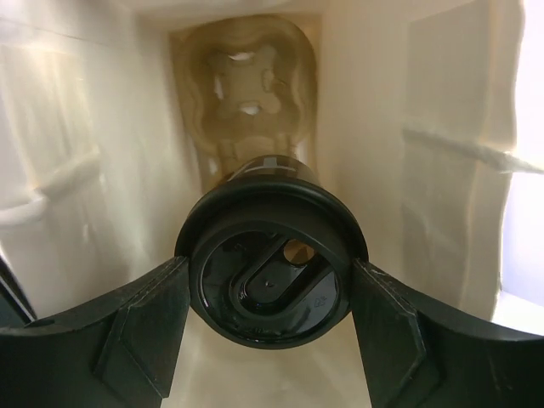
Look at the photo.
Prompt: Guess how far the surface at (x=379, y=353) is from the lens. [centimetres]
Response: 9.4 cm

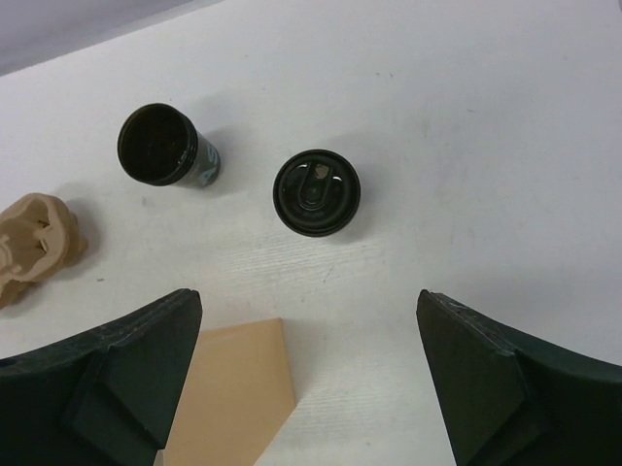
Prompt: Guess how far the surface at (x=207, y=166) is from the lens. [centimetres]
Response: 46.3 cm

